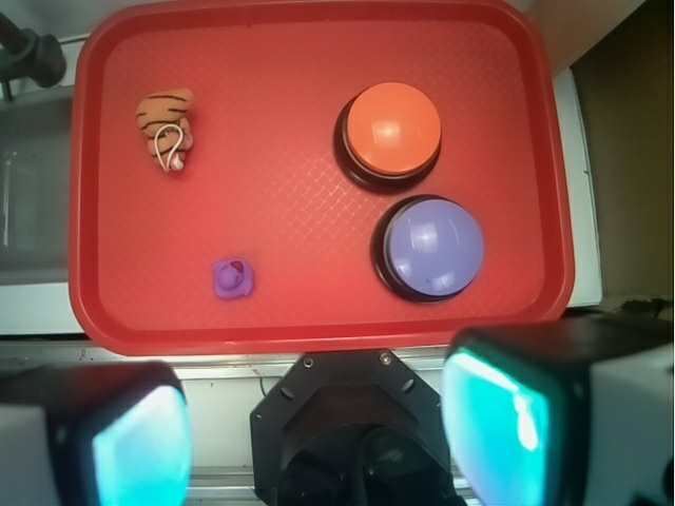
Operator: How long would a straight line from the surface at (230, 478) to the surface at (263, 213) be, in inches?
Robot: About 8.6 in
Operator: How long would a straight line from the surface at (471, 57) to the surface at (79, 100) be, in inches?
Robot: About 13.3 in
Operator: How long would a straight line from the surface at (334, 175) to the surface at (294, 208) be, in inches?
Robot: About 1.7 in
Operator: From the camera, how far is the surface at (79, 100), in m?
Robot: About 0.271 m
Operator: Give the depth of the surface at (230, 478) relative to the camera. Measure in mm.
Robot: About 276 mm
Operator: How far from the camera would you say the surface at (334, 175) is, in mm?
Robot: About 288 mm
